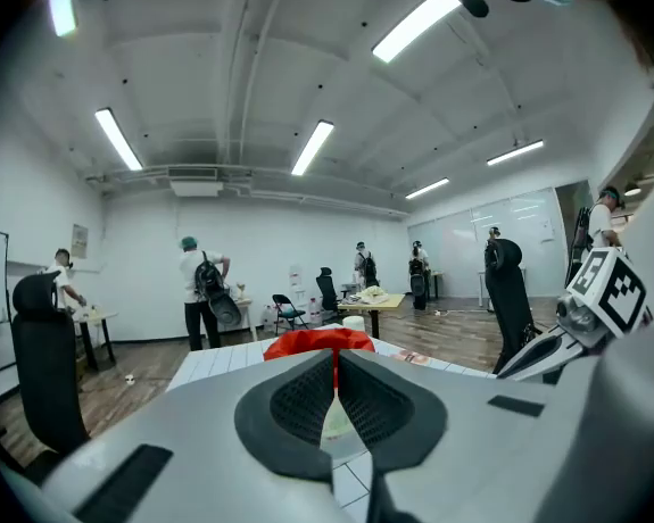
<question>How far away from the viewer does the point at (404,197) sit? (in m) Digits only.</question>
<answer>4.53</answer>
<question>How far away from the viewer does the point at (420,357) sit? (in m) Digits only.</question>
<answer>0.49</answer>
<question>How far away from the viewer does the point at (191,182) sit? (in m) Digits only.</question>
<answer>2.50</answer>
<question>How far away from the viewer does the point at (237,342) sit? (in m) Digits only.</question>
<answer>2.59</answer>
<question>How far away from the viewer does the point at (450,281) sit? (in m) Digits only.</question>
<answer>4.14</answer>
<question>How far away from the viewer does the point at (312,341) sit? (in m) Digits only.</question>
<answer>0.32</answer>
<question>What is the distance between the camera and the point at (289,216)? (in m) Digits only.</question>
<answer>3.90</answer>
